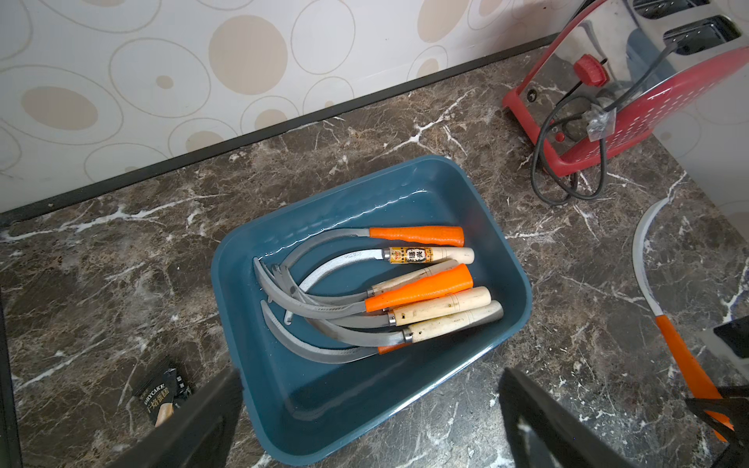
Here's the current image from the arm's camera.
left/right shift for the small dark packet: left 233 millimeters
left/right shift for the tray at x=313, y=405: left 71 millimeters
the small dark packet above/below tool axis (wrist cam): down 192 millimeters
